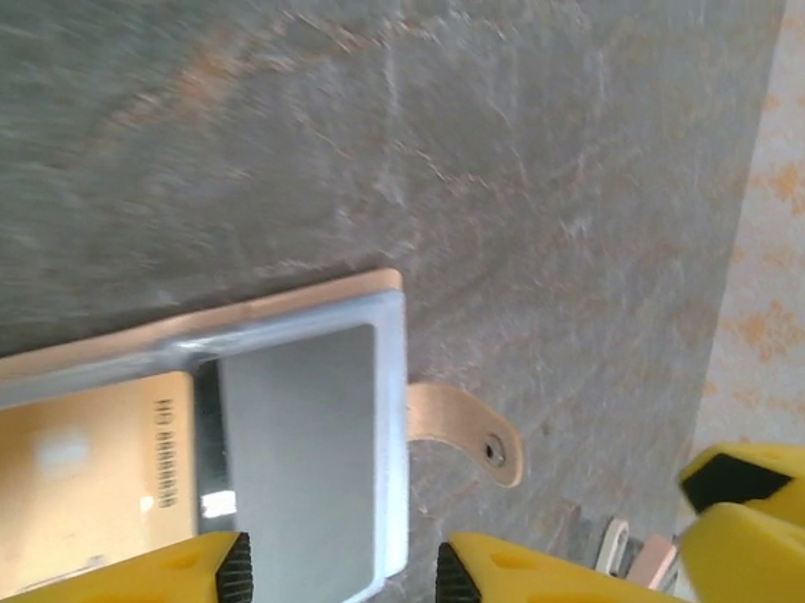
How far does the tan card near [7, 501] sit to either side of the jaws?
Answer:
Close to 2.4 inches left.
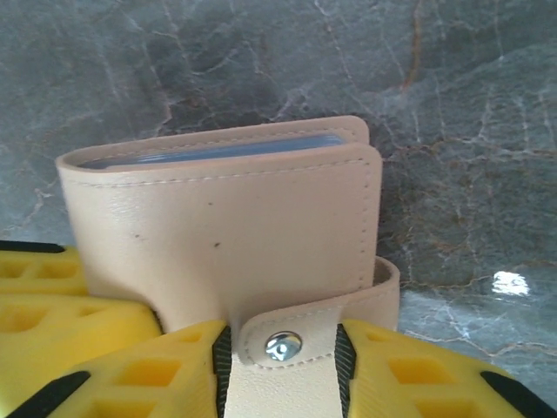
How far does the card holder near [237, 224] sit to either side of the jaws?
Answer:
Close to 0.4 inches left.
